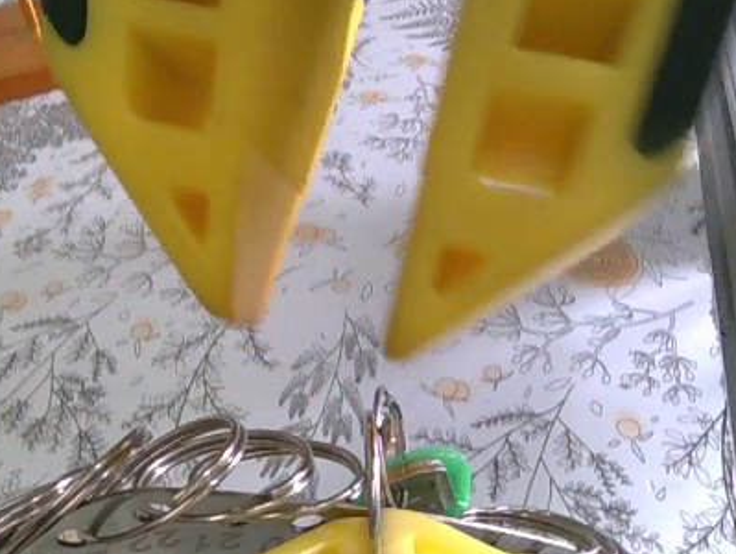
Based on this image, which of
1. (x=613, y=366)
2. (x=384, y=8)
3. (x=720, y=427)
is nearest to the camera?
(x=720, y=427)

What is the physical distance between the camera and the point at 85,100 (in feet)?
0.26

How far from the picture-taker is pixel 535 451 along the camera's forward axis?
10.26 inches

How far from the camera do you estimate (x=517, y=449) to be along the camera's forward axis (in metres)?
0.26

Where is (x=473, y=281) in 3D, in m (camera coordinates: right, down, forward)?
(0.011, 0.001, 0.077)

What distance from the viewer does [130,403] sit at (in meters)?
0.28

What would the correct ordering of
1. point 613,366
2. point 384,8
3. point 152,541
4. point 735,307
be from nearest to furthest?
1. point 152,541
2. point 613,366
3. point 735,307
4. point 384,8

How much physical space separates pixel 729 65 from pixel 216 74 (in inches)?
19.26

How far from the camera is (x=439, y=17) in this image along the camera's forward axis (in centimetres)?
54.2

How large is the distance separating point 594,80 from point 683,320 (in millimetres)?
267

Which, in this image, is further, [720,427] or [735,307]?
[735,307]

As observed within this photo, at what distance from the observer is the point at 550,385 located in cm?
28.3

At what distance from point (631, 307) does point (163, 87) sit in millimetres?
272

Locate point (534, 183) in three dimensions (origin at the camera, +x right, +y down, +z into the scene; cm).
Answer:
(1.8, -1.0, 7.7)

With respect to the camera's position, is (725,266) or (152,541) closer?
(152,541)

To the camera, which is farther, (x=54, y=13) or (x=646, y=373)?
(x=646, y=373)

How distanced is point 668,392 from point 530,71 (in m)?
0.24

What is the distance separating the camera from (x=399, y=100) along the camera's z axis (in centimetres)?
45.1

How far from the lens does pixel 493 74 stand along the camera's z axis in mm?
70

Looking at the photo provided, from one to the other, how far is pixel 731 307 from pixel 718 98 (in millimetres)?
190

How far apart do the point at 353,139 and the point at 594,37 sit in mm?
352

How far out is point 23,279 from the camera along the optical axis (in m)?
0.34

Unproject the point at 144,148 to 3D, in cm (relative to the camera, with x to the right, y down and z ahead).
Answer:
(-2.5, -1.4, 8.0)
